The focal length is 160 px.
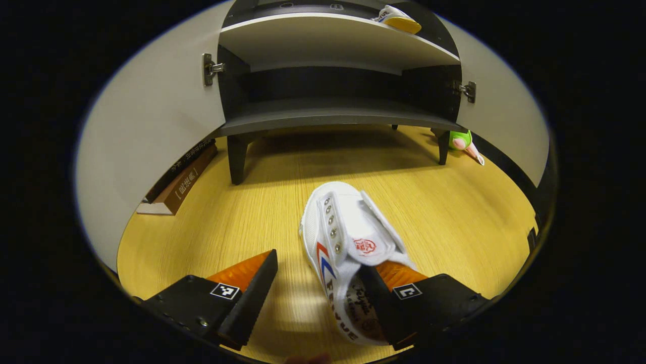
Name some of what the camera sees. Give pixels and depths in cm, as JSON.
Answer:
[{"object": "shoe cabinet", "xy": [328, 114], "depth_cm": 19.4}]

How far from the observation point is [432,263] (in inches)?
5.35

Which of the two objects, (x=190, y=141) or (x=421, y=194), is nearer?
(x=190, y=141)

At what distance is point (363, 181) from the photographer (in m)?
0.263

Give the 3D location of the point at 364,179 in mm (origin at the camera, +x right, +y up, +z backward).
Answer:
(71, 10, -266)

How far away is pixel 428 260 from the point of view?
14.1 centimetres

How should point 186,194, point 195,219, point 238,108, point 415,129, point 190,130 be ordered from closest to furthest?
point 190,130
point 195,219
point 186,194
point 238,108
point 415,129

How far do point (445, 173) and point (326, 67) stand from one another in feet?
1.360

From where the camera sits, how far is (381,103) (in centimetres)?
28.9

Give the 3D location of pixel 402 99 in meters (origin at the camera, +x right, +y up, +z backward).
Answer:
(0.245, 0.293, -0.386)

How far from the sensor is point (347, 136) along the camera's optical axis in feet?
1.338

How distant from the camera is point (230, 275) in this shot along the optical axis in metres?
0.087

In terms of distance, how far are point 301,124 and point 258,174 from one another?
5.81 inches

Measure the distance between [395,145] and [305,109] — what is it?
0.260 metres

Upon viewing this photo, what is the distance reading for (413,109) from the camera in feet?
0.886

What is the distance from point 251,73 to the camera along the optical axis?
296 millimetres

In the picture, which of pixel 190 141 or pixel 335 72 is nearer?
pixel 190 141

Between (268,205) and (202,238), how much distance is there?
0.387 ft
